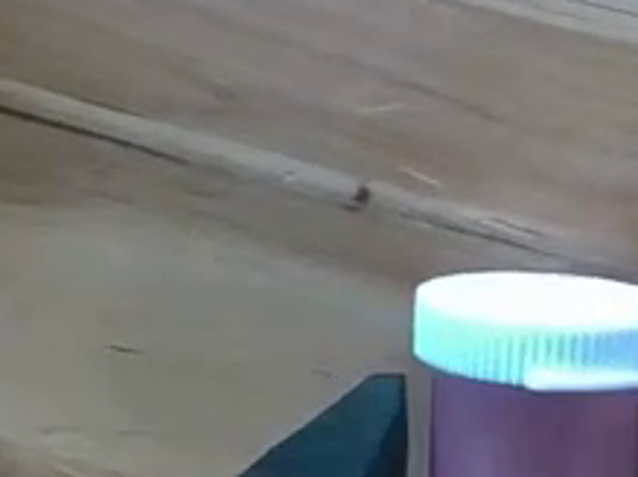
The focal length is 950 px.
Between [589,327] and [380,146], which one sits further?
[380,146]

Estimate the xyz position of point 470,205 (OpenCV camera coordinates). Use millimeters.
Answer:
(19, -4, 114)

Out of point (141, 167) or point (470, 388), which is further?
point (141, 167)

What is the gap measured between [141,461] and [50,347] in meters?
0.02

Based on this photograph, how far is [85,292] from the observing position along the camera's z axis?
0.12m

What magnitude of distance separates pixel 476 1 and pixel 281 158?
30 millimetres

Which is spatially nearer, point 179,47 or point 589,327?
point 589,327

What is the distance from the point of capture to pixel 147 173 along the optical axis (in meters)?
0.12

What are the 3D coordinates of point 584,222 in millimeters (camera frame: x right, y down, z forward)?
(32, -2, 111)

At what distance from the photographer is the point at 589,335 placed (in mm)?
92

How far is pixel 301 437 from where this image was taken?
0.09m

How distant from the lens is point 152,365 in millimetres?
123

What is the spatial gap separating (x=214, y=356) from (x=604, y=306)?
0.163 feet

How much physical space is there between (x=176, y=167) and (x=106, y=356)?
0.03 metres

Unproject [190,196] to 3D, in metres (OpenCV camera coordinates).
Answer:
(-0.015, -0.005, 0.120)

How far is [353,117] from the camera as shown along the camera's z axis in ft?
0.38

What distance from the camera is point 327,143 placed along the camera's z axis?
116 millimetres

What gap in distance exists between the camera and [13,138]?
12.4cm

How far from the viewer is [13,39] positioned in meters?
0.12

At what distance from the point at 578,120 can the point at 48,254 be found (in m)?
0.07
